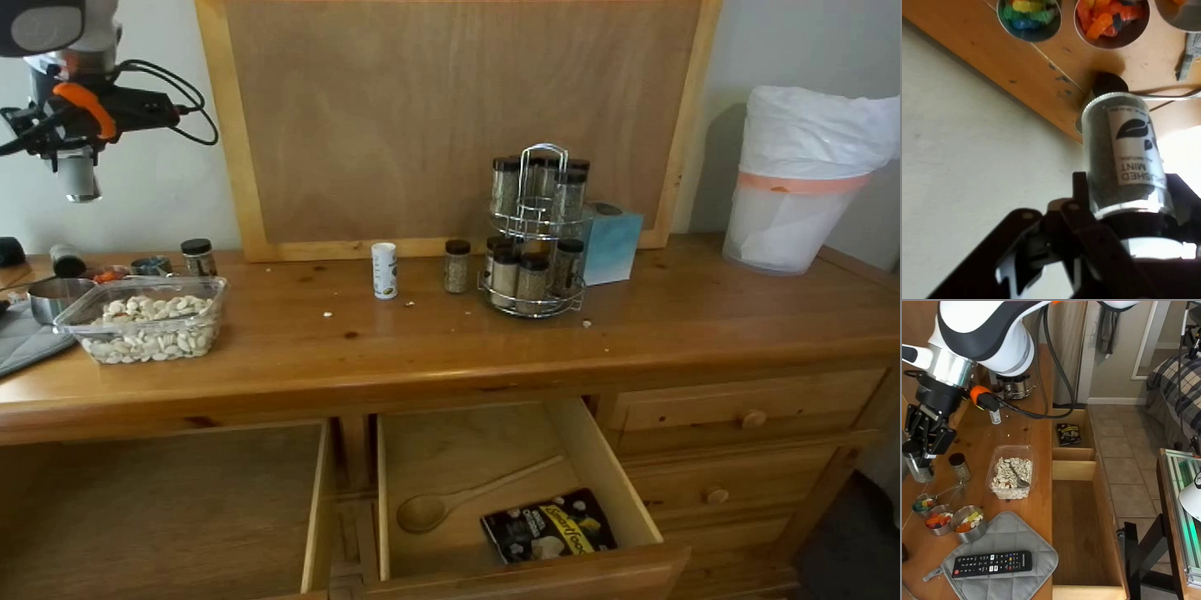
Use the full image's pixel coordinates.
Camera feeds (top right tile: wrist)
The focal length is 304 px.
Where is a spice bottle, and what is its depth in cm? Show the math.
Pixel: (1125, 145)
Opposite edges: (1085, 159), (1158, 150)
Span in the image = sqrt((1158 - 1085)^2 + (159 - 150)^2) = 74 px
Physical span ≈ 3.7 cm
Distance from the camera = focal length * physical span / span in the image = 304 * 3.7 / 74 = 15.2 cm
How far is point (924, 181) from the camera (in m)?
0.318
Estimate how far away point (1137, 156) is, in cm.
14.4
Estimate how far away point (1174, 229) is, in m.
0.127
